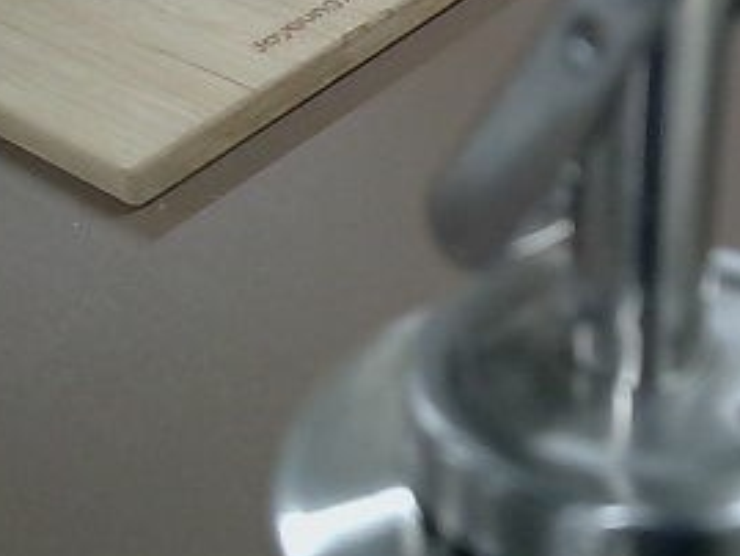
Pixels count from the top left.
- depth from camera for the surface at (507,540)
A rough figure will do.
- The surface at (507,540) sits about 16 cm away.
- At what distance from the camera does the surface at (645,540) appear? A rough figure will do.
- Depth: 15 cm.
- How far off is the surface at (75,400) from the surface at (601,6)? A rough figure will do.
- roughly 29 cm
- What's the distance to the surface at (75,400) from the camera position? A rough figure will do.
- 40 cm from the camera.
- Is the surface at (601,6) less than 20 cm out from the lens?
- Yes
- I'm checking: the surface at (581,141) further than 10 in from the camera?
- No
